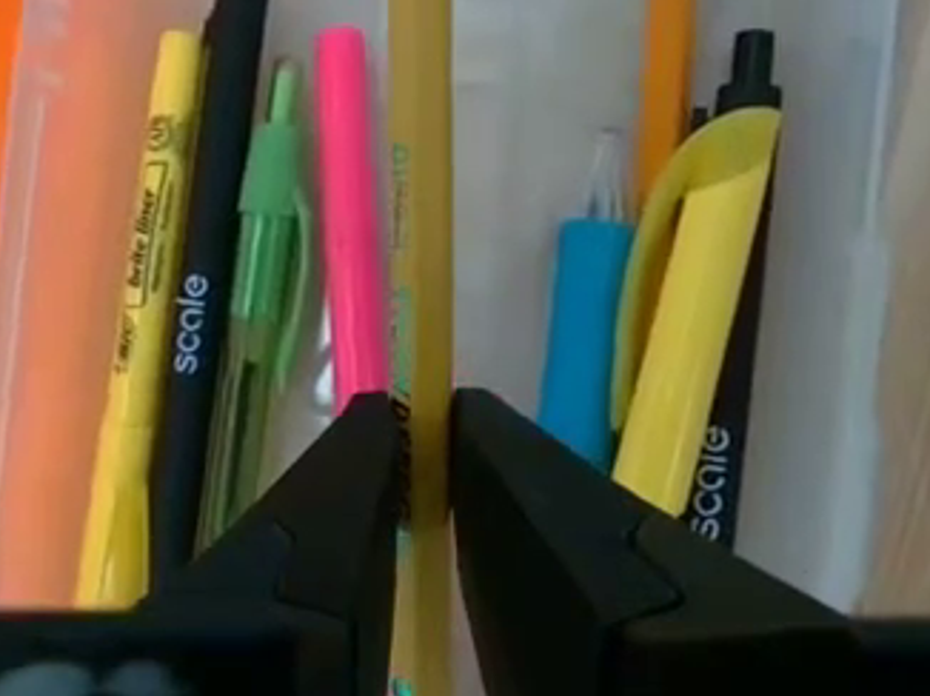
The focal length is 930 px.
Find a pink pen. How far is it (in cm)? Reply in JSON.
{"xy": [346, 112], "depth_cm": 16.6}
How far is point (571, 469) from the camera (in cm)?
8.3
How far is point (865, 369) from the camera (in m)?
0.152
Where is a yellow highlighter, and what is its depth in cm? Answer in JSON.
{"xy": [700, 215], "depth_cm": 14.0}
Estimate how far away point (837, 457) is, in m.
0.152
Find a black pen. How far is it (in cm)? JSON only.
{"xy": [238, 15], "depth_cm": 17.1}
